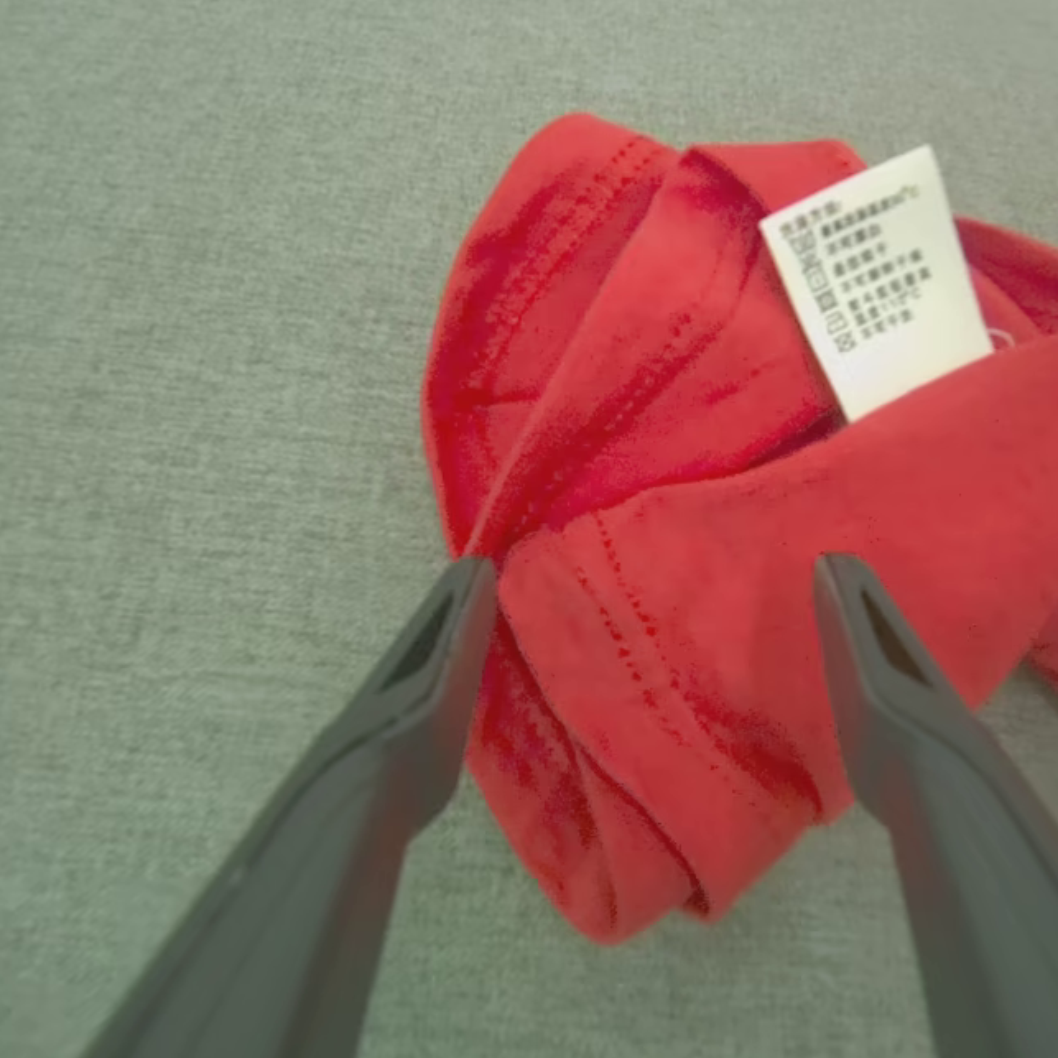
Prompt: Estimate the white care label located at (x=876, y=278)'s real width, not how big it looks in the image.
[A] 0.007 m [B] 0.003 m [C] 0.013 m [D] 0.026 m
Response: [D]

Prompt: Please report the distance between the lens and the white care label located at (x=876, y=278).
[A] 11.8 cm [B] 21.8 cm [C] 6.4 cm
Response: [A]

